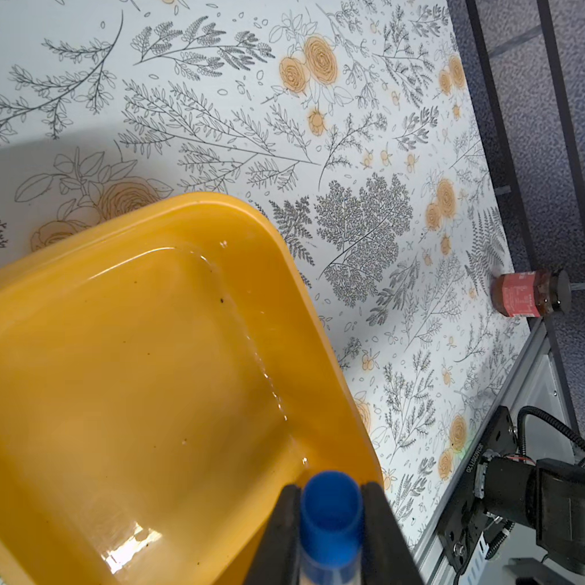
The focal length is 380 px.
### How wide does the hand have to open to take the blue cap at (333, 496)?
0.5 inches.

